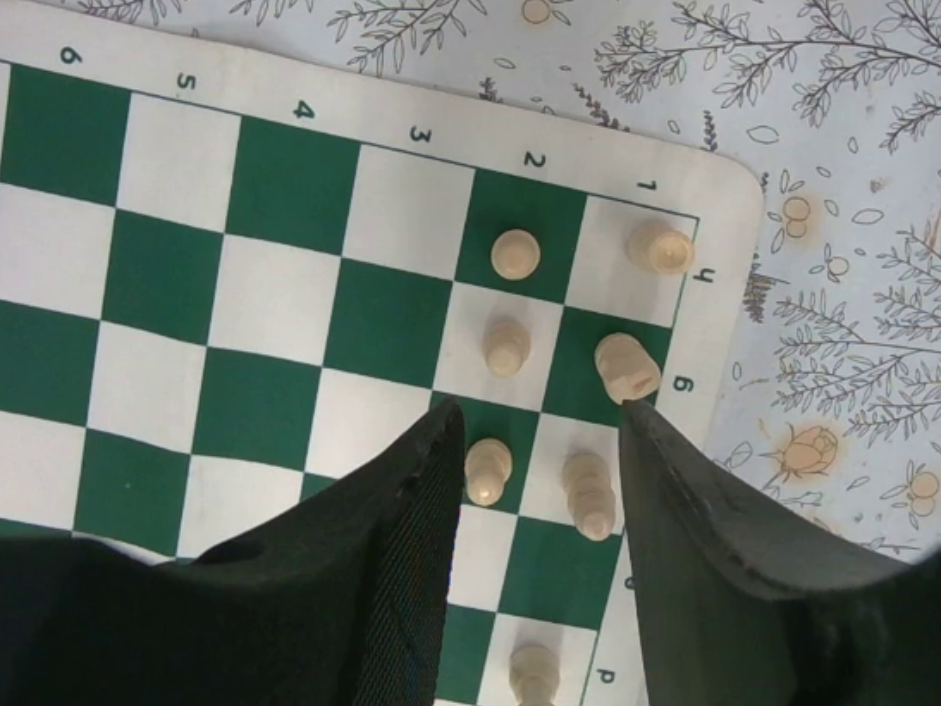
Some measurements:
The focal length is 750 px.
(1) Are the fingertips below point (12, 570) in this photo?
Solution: no
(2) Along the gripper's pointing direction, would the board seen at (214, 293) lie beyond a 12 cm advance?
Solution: no
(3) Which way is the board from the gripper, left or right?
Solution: left
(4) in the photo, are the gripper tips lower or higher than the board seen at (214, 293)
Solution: lower
